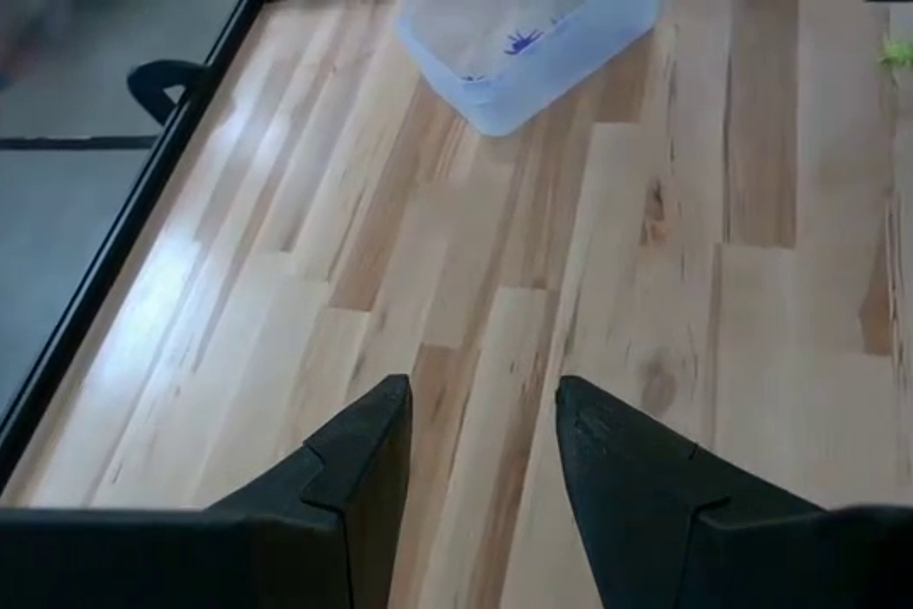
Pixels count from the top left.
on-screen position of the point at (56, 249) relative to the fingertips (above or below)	above
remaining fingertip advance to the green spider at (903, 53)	29.9 centimetres
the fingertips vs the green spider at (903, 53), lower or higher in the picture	lower
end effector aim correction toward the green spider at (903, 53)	29.5 centimetres to the right, 9.2 centimetres up
